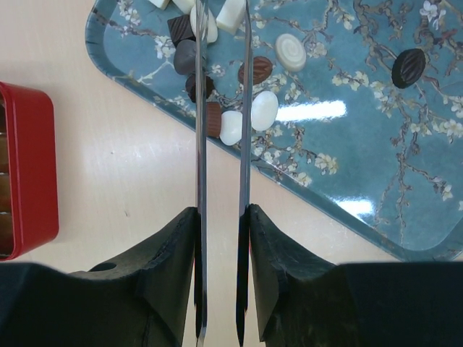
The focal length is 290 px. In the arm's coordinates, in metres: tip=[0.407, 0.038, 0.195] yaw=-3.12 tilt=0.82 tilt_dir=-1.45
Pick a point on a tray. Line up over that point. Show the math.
Tray: pixel (369, 150)
Going straight down, the gripper lands at: (244, 184)
Error right in the picture ≈ 0.129 m
Error up in the picture ≈ 0.036 m
Picture right, in the arm's axes = (cos(yaw), sin(yaw)) = (cos(-3.12), sin(-3.12)) = (-1.000, -0.022)
Picture up, in the arm's axes = (-sin(yaw), cos(yaw)) = (0.022, -1.000)
Move = error right × picture right + error up × picture up = 0.129 × (-1.000, -0.022) + 0.036 × (0.022, -1.000) = (-0.128, -0.039) m
New position = tip + move = (0.407, 0.038) + (-0.128, -0.039) = (0.279, -0.001) m
Length of the move = √((-0.128)² + (-0.039)²) = 0.134 m
Lined up to begin with (within 0.02 m)? 0.134 ≥ 0.02, so no
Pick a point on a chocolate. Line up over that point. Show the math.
Chocolate: pixel (181, 30)
Going straight down, the gripper lands at: (244, 184)
Error right in the picture ≈ -0.060 m
Error up in the picture ≈ 0.156 m
Picture right, in the arm's axes = (cos(yaw), sin(yaw)) = (cos(-3.12), sin(-3.12)) = (-1.000, -0.022)
Picture up, in the arm's axes = (-sin(yaw), cos(yaw)) = (0.022, -1.000)
Move = error right × picture right + error up × picture up = -0.060 × (-1.000, -0.022) + 0.156 × (0.022, -1.000) = (0.063, -0.155) m
New position = tip + move = (0.407, 0.038) + (0.063, -0.155) = (0.470, -0.117) m
Length of the move = √(0.063² + (-0.155)²) = 0.167 m
Lined up to begin with (within 0.02 m)? 0.167 ≥ 0.02, so no
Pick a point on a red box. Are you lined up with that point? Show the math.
Red box: pixel (27, 157)
Going straight down, the gripper lands at: (244, 184)
Error right in the picture ≈ -0.221 m
Error up in the picture ≈ 0.032 m
Picture right, in the arm's axes = (cos(yaw), sin(yaw)) = (cos(-3.12), sin(-3.12)) = (-1.000, -0.022)
Picture up, in the arm's axes = (-sin(yaw), cos(yaw)) = (0.022, -1.000)
Move = error right × picture right + error up × picture up = -0.221 × (-1.000, -0.022) + 0.032 × (0.022, -1.000) = (0.222, -0.027) m
New position = tip + move = (0.407, 0.038) + (0.222, -0.027) = (0.629, 0.011) m
Length of the move = √(0.222² + (-0.027)²) = 0.224 m
Lined up (within 0.02 m)? 0.224 ≥ 0.02, so no
